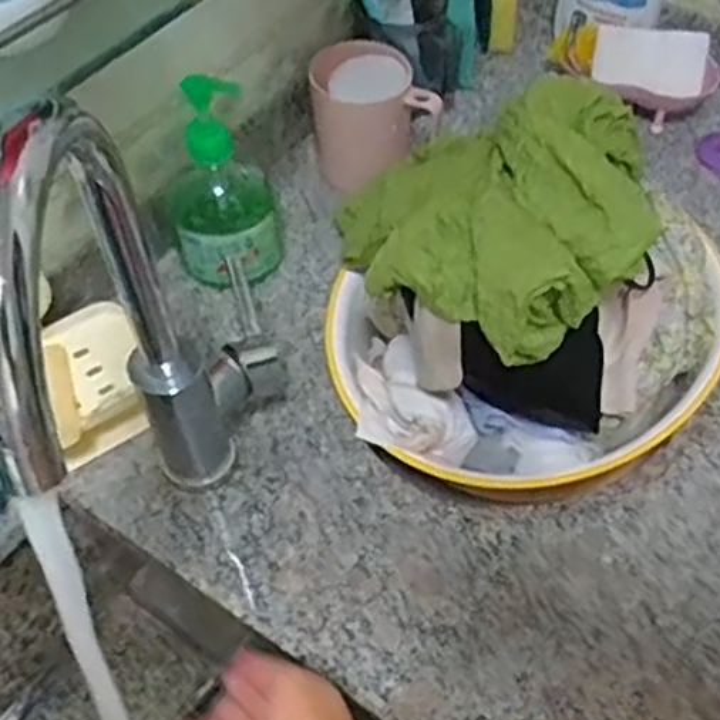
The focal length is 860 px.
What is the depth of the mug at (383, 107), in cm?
73.7
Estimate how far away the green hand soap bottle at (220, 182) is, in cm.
64.7
